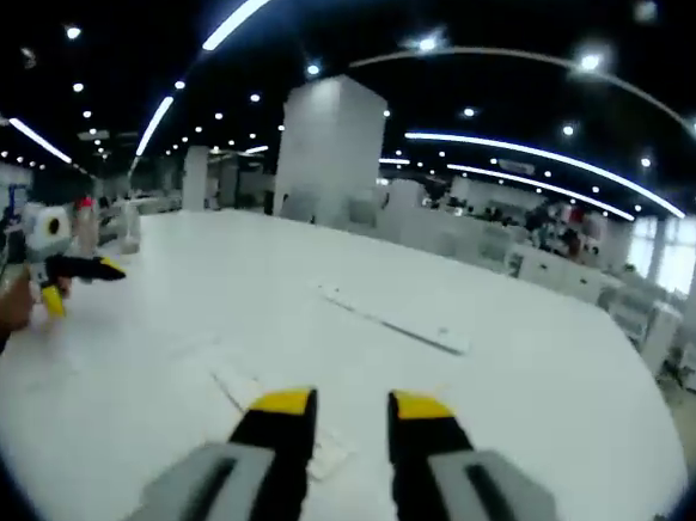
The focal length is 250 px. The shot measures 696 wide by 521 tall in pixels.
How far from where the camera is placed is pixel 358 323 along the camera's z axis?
0.35m

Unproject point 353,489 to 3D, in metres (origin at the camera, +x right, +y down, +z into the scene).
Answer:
(0.004, 0.151, 0.114)

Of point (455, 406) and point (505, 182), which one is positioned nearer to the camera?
point (455, 406)

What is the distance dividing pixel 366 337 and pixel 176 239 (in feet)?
2.46

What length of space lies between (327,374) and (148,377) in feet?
0.62

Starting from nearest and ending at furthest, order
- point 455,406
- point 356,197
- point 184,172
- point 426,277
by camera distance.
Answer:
point 455,406 < point 426,277 < point 356,197 < point 184,172

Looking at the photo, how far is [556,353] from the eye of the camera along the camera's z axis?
0.932 ft

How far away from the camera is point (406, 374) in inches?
9.80

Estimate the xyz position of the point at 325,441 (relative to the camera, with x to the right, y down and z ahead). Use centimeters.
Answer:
(-1.7, 13.8, 15.5)

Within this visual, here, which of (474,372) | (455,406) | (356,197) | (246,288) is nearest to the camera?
(455,406)

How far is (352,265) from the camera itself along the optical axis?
64.3cm

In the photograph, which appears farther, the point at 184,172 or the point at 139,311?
the point at 184,172

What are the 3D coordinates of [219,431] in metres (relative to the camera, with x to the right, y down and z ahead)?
(-0.100, 0.131, 0.142)

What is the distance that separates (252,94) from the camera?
11.281 ft

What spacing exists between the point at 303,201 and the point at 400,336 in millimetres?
1604

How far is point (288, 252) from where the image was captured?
0.70 meters

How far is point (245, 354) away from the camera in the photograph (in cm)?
24.7

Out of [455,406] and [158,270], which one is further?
[158,270]

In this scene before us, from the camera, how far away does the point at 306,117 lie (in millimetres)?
3067

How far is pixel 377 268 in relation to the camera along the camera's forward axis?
2.137 ft

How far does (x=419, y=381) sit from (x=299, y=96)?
3957mm

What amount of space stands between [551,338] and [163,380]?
1.890ft

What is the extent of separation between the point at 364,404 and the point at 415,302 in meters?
0.28
